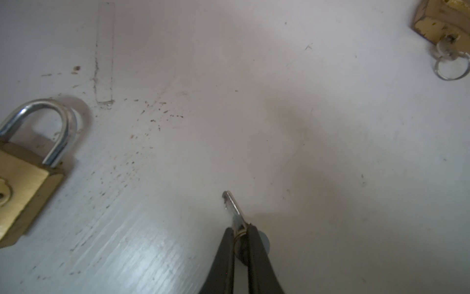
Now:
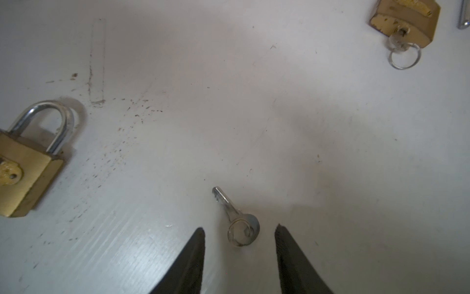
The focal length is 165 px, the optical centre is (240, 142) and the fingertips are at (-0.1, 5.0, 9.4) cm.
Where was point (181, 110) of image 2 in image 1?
[205, 116]
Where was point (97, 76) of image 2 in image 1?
[104, 71]
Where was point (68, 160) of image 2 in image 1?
[68, 173]
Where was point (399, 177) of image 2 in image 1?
[450, 204]
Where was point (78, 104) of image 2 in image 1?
[82, 104]
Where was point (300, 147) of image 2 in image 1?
[342, 165]
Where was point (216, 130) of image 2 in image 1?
[245, 142]
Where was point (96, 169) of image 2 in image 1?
[103, 185]
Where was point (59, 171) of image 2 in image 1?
[57, 187]
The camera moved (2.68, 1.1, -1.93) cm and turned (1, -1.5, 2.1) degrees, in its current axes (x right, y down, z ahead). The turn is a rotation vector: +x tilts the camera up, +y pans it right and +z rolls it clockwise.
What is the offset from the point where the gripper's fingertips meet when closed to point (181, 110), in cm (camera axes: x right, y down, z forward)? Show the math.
Same point in image 1: (205, 116)
Lens distortion: small
With the camera's turn undone = (205, 116) rotated by (-1, 1.5, -2.1) degrees = (209, 120)
Disparity in x = 209 − 181 = 28 px
Pixels from centre = 209 − 240 = -31 px
Depth = (focal length × move right − pixels from centre × move ahead) / disparity = (165 × 2.68 − (-31) × (-1.93)) / 28 = (442.2 − 59.83) / 28 = 382.37 / 28 = 13.7 cm
Right of the camera = (x − centre x) × depth / focal length = (181 − 240) × 13.7 / 165 = -4.9 cm
Down from the camera = (y − centre y) × depth / focal length = (110 − 142) × 13.7 / 165 = -2.7 cm
Offset = (right, down, depth) − fingertips = (-4.9, -2.7, 13.7) − (-0.1, 5.0, 9.4) = (-4.8, -7.7, 4.3) cm
If I closed now, would that point be between the fingertips? no
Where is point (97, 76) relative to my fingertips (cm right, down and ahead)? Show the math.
Same point in image 1: (104, 71)
Lens distortion: small
With the camera's turn undone = (104, 71) rotated by (-1, 1.5, -2.1) degrees = (110, 81)
Disparity in x = 110 − 97 = 13 px
Pixels from centre = 110 − 240 = -130 px
Depth = (focal length × move right − pixels from centre × move ahead) / disparity = (165 × 2.68 − (-130) × (-1.93)) / 13 = (442.2 − 250.9) / 13 = 191.3 / 13 = 14.7 cm
Right of the camera ≈ -12.9 cm
Down from the camera ≈ -5.5 cm
Offset = (right, down, depth) − fingertips = (-12.9, -5.5, 14.7) − (-0.1, 5.0, 9.4) = (-12.8, -10.5, 5.3) cm
If I closed now, would that point be between the fingertips? no
